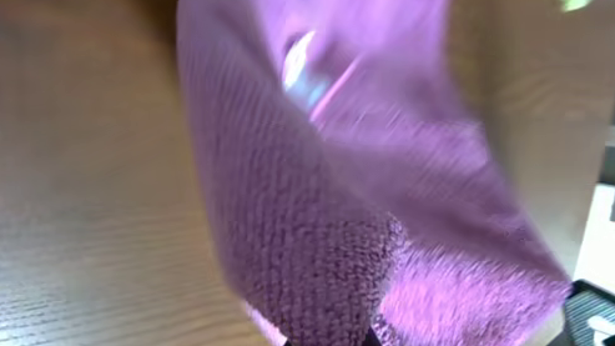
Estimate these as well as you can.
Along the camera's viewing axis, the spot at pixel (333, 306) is 8 cm out.
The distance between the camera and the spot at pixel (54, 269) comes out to 20 cm.
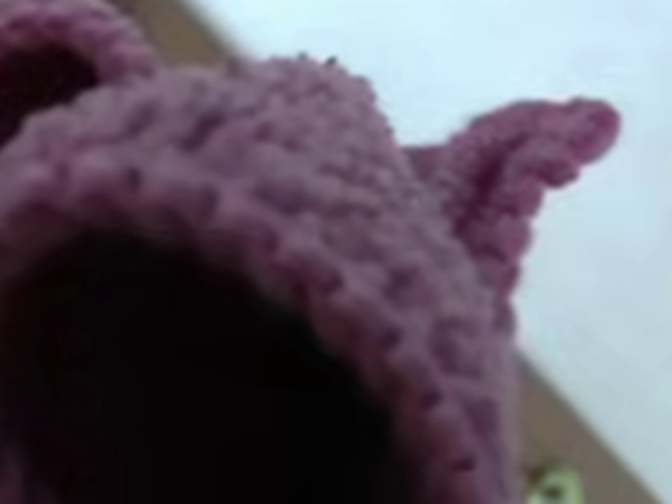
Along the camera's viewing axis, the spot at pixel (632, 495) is 79 cm out.
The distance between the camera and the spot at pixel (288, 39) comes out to 37 cm.
